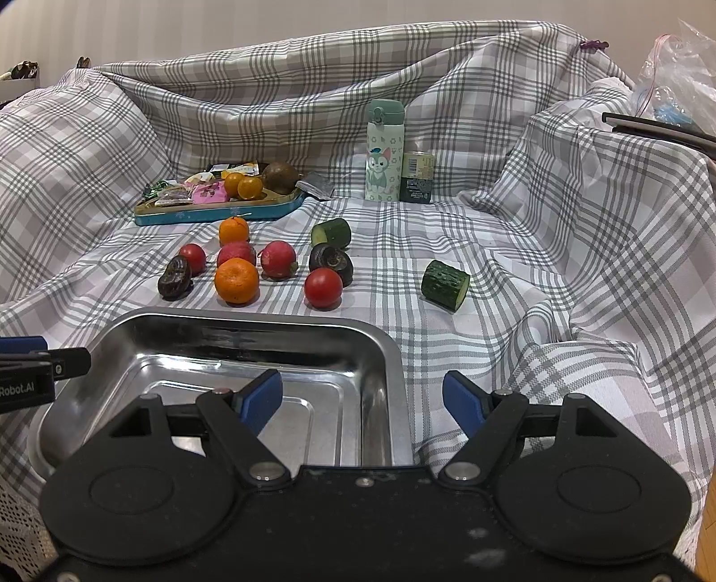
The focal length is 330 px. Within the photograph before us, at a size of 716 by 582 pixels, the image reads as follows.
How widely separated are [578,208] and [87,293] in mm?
547

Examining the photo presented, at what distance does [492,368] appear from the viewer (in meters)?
0.234

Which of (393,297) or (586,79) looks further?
(586,79)

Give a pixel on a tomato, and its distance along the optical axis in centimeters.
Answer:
[323,288], 28.2 centimeters

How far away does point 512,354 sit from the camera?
18.2cm

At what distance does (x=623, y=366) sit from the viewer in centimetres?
13.0

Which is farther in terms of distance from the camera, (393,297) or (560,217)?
(560,217)

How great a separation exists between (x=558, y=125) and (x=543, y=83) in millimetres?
219

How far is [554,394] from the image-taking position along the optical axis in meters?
0.129

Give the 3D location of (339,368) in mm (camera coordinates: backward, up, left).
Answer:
(-248, -55, 21)

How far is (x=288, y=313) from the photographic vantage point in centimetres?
27.9

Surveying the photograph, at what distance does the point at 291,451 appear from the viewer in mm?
192

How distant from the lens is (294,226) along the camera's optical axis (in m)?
0.446

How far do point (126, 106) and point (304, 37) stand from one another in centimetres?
40.6

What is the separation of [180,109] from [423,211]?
51.9 centimetres

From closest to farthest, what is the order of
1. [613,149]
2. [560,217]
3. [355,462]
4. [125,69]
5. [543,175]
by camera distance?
[355,462] < [613,149] < [560,217] < [543,175] < [125,69]

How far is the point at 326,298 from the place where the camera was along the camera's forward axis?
0.929 ft

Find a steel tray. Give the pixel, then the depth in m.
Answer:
(251, 331), 0.250 m

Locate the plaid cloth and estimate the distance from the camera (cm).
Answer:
[537, 251], 40.9 cm

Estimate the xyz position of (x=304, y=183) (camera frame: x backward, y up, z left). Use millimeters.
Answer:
(-520, 183, 102)
